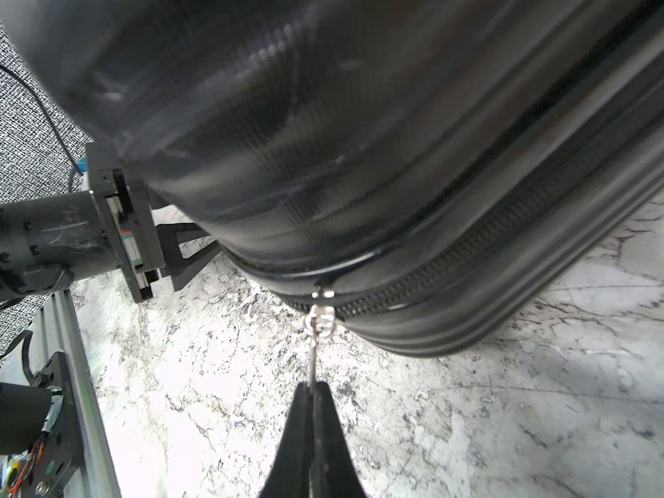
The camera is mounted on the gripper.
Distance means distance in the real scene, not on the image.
direct distance pixel (206, 343)–pixel (543, 439) ... 10.5 inches
pixel (16, 314) z distance from camera ... 19.7 inches
pixel (118, 364) behind pixel (543, 439) (depth) ... 7.4 inches
pixel (169, 469) depth from viewpoint ... 9.0 inches
true distance pixel (169, 469) to pixel (16, 314) ... 21.6 inches
closer to camera (pixel (206, 343) vs pixel (640, 350)) ... pixel (640, 350)
estimated 3D distance, pixel (640, 350) to pixel (21, 228) ... 13.3 inches
